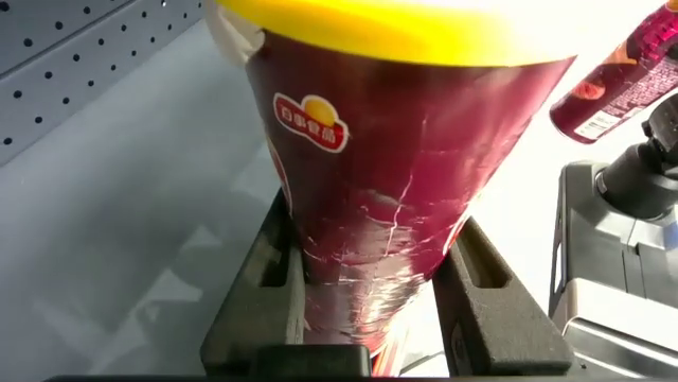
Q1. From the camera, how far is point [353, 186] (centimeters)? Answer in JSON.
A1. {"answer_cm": 6.4}

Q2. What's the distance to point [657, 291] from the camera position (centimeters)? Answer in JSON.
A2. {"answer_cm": 41.1}

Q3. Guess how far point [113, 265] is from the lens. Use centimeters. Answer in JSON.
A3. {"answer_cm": 22.7}

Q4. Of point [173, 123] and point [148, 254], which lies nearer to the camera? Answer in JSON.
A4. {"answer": "point [148, 254]"}

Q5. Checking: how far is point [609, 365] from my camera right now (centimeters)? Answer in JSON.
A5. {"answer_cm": 38.5}

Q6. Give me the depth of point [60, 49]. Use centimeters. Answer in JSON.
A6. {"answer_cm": 26.5}

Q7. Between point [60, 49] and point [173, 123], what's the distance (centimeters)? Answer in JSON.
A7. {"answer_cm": 9.1}

